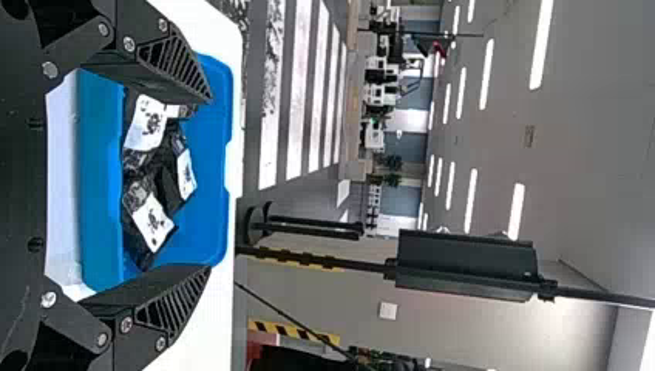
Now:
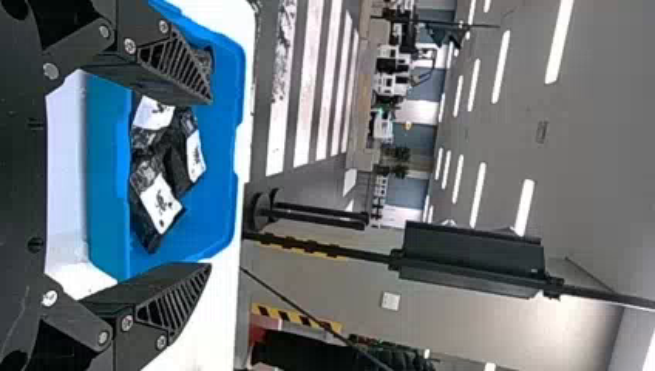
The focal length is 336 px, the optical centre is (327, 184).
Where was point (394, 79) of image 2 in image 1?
[383, 89]
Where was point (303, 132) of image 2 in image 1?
[295, 144]
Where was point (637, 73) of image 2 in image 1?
[615, 77]
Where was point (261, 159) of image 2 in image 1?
[254, 173]
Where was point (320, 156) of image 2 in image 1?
[313, 168]
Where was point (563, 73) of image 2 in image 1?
[546, 79]
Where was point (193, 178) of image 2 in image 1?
[185, 196]
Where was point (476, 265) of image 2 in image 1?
[470, 270]
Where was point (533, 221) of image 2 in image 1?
[525, 225]
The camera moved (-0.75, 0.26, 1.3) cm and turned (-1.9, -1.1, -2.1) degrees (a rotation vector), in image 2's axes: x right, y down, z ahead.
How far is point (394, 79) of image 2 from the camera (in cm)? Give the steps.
Same point in image 1: (383, 89)
Lens distortion: small
Corrected for the turn = (383, 89) rotated by (1.9, 1.1, 2.1) degrees = (394, 79)
Disparity in x = 394 - 394 = 0 px, too small to triangulate
Depth ≈ 909.5 cm
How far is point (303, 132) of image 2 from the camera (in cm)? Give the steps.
Same point in image 1: (295, 144)
Lens distortion: small
Corrected for the turn = (295, 144) rotated by (1.9, 1.1, 2.1) degrees = (303, 132)
Disparity in x = 303 - 303 = 0 px, too small to triangulate
Depth ≈ 373.8 cm
